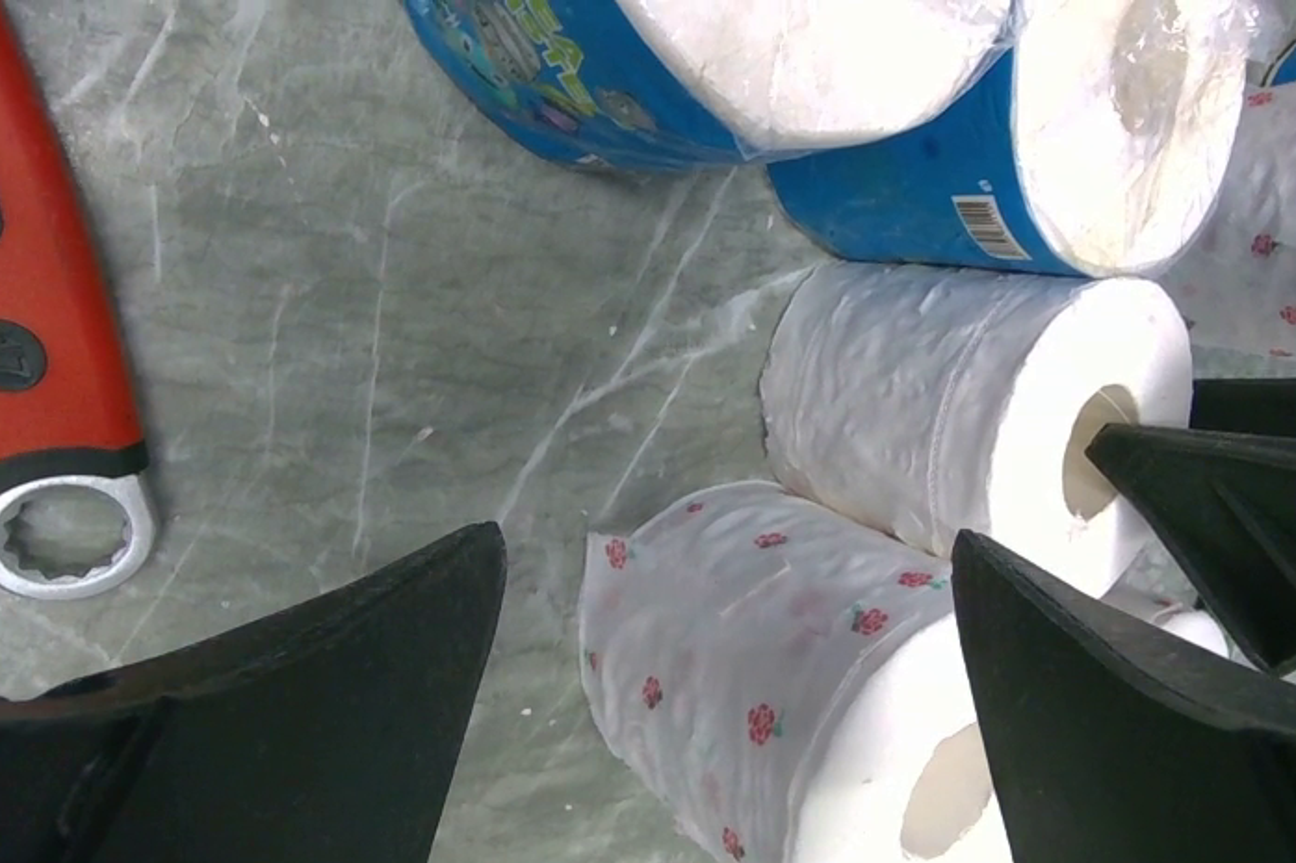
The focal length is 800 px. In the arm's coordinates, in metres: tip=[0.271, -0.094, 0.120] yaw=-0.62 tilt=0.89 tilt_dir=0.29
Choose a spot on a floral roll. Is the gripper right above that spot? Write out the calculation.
Floral roll: pixel (752, 687)
Spot straight below the gripper: (509, 440)
Offset right in the picture: about 0.027 m
Offset up in the picture: about -0.050 m
Picture right, in the arm's axes = (cos(yaw), sin(yaw)) = (cos(-0.62), sin(-0.62)) = (0.814, -0.581)
Picture up, in the arm's axes = (-sin(yaw), cos(yaw)) = (0.581, 0.814)
Move = offset right * picture right + offset up * picture up = 0.027 * (0.814, -0.581) + (-0.050) * (0.581, 0.814) = (-0.007, -0.056) m
Target = tip + move = (0.271, -0.094) + (-0.007, -0.056) = (0.264, -0.150) m
Length of the move = sqrt((-0.007)^2 + (-0.056)^2) = 0.056 m
Lined up (within 0.02 m)? 0.056 >= 0.02, so no
